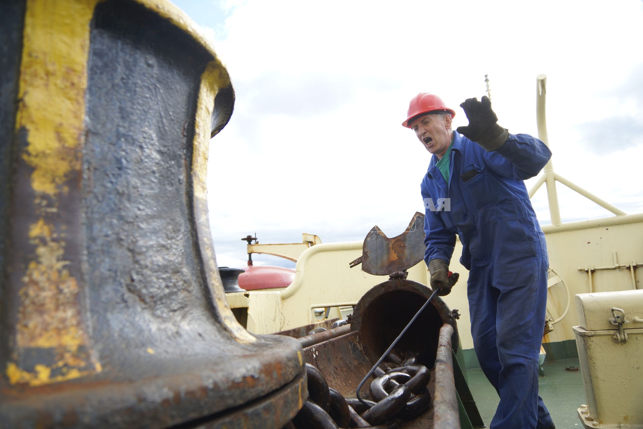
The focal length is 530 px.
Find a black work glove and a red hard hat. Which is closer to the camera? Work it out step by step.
Black work glove: pixel (483, 124), depth ≈ 213.1 cm
Red hard hat: pixel (425, 107), depth ≈ 271.6 cm
Compare the depths: 213.1 < 271.6
Closer to the camera: black work glove
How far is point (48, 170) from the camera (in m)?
1.057
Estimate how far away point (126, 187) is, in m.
1.128
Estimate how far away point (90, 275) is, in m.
1.071
